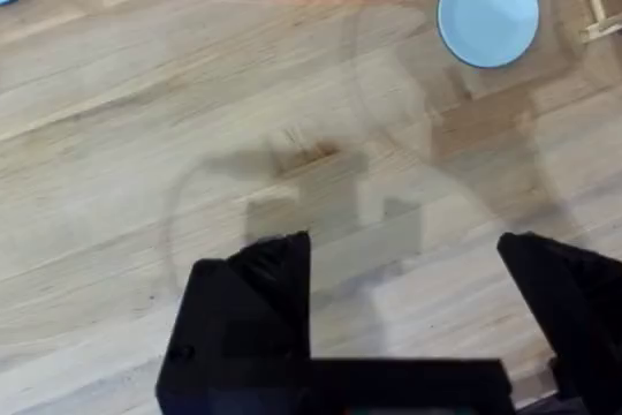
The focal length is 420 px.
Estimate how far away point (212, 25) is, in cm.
45.4
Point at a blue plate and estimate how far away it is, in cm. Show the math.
Pixel: (488, 28)
Opposite edges: (440, 34), (535, 34)
Apparent size = 535 − 440 = 95 px
Real size ≈ 10.8 cm
Depth = focal length × real size / apparent size = 420 × 10.8 / 95 = 47.7 cm
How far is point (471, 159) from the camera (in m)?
0.480
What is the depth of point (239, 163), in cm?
46.2
